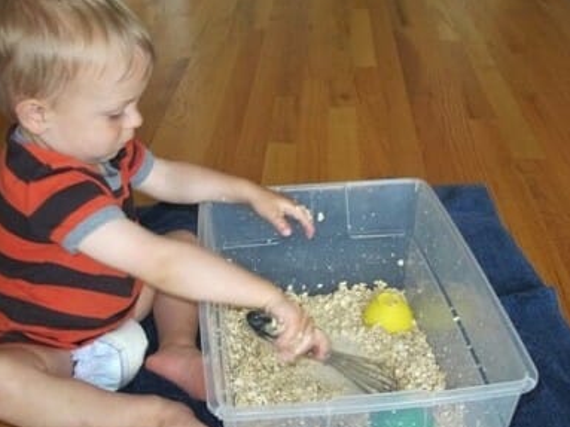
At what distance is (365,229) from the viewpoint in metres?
1.13

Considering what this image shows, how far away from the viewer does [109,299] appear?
88 centimetres

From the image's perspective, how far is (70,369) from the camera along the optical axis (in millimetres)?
886

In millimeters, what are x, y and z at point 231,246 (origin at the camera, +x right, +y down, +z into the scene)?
(-75, 46, 1126)

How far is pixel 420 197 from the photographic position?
110cm

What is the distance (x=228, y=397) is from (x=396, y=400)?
0.16 meters

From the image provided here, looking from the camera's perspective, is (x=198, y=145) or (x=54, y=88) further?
(x=198, y=145)

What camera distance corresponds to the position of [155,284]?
786 mm

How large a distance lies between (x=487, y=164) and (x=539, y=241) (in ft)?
0.89

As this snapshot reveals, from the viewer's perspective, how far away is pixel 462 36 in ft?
7.08

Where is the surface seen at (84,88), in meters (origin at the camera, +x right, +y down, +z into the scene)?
(-0.19, -0.12, 0.76)

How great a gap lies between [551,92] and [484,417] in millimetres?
1181

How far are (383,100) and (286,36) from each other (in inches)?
20.3

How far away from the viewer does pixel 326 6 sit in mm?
2470

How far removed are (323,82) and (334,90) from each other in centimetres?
6

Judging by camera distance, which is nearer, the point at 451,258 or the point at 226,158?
the point at 451,258

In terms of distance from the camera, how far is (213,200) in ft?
3.42

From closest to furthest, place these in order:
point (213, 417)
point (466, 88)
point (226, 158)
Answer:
point (213, 417) < point (226, 158) < point (466, 88)

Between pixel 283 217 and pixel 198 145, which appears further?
pixel 198 145

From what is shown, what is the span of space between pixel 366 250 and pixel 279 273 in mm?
128

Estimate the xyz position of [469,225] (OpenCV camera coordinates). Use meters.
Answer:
(0.29, 0.02, 1.27)

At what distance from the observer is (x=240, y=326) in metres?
1.01

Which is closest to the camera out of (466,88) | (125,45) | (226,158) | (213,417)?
(125,45)
